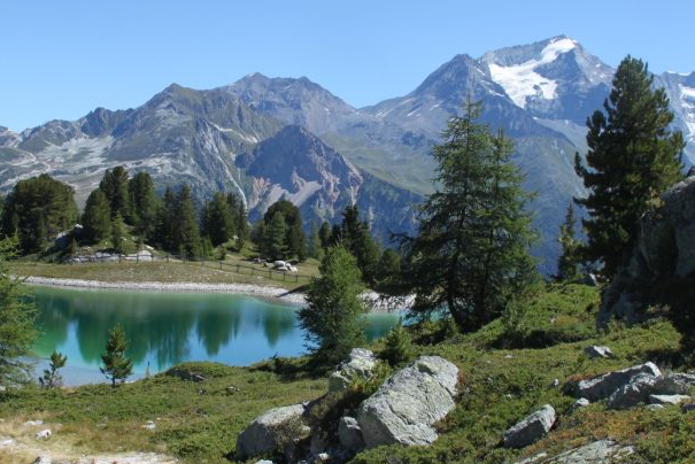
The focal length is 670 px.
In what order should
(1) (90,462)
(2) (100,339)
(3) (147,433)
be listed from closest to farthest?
(1) (90,462)
(3) (147,433)
(2) (100,339)

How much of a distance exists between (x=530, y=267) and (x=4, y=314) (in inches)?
1019

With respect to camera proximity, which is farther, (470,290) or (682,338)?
(470,290)

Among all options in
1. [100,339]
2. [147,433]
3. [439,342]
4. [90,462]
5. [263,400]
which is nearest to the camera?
[90,462]

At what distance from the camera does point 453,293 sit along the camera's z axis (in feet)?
120

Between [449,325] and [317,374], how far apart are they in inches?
288

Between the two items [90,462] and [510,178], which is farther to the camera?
[510,178]

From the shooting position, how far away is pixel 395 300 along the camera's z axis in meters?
39.5

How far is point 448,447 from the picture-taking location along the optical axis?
626 inches

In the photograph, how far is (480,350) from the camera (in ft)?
83.7

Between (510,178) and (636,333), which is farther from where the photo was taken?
(510,178)

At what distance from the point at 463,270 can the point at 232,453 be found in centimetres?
1935

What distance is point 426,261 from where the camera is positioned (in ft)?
120

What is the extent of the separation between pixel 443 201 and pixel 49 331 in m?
52.4

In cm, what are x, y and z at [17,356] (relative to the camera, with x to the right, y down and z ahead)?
(-1515, 577, 2951)

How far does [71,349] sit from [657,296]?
172 ft

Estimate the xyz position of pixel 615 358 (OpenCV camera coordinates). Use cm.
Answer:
(735, 349, 1999)

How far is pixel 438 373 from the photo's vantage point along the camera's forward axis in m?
19.3

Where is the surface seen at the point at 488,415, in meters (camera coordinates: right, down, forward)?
(3.35, 4.42, 17.13)

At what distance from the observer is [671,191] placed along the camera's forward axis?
33.3 m

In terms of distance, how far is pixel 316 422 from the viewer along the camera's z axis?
64.1 feet

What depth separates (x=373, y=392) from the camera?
62.0ft

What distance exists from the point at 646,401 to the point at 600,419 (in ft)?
4.18
